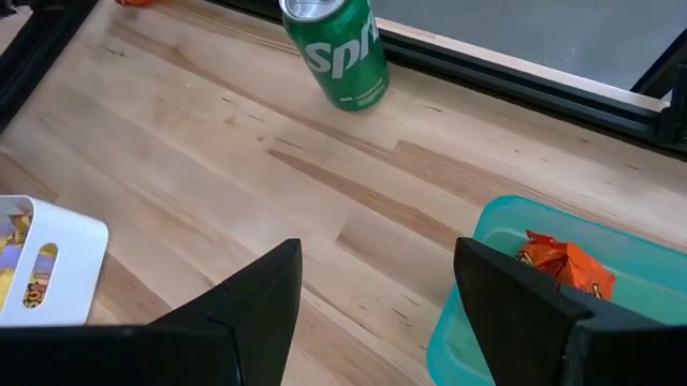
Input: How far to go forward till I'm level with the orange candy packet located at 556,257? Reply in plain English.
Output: The axial distance from the jaws to the orange candy packet located at 556,257 is 10.9 cm.
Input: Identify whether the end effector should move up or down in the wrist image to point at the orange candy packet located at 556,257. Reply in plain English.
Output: To be aimed dead at the orange candy packet located at 556,257, I should move in my camera view down.
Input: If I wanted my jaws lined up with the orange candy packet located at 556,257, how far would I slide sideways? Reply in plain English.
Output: The lateral shift required before the jaws line up with the orange candy packet located at 556,257 is 13.0 cm right.
